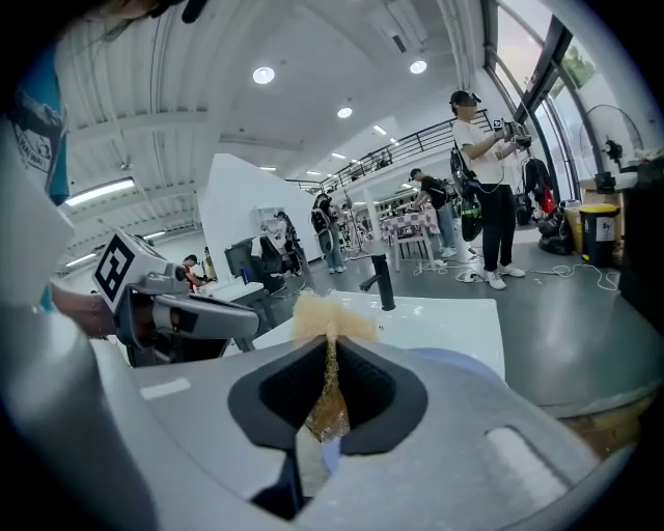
[request] Estimate depth: point (334, 226).
[reply] 2.81 metres from the camera.
[request] How far back from the lens is point (427, 146)?
[reply] Roughly 3.86 metres.
[request] Say whether the sponge near (332, 314) is located less than 0.09 metres from the camera that shot this. Write 1 for yes and 0 for no.
[reply] 0
[request] Point (243, 289) is how far from the camera?
[reply] That's 1.28 metres.
[request] point (455, 277) vs point (334, 373), which is further away
[reply] My answer is point (455, 277).
[request] Which of point (330, 258) and point (420, 257) is the camera farther from?
[reply] It would be point (330, 258).
